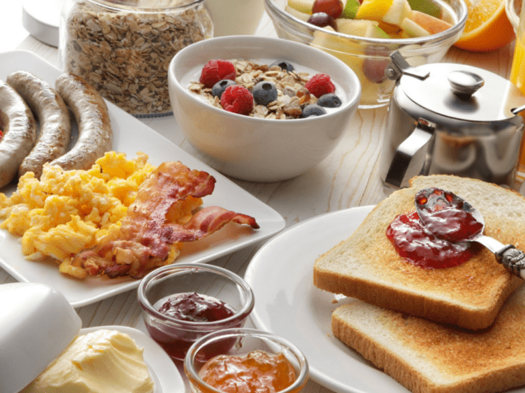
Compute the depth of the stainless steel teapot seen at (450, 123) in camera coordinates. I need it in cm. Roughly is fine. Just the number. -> 63
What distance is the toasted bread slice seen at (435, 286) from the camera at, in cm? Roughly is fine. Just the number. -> 56
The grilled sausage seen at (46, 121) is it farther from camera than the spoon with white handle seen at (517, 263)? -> Yes.
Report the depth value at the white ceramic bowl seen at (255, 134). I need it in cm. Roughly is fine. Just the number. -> 64
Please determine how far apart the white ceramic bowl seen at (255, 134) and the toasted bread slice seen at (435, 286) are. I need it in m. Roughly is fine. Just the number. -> 0.16
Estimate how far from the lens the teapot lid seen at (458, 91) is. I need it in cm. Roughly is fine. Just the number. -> 65
